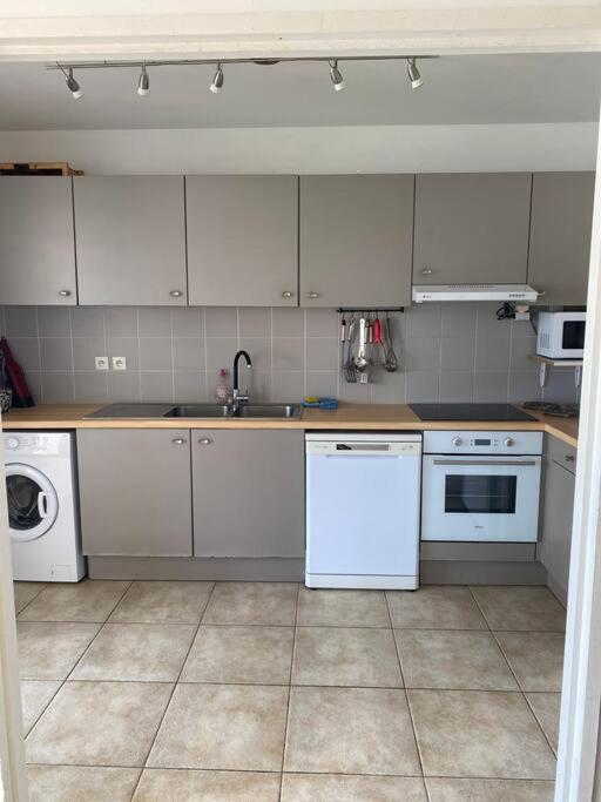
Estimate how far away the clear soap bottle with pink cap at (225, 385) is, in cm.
356.2
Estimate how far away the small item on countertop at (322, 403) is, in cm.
350.4
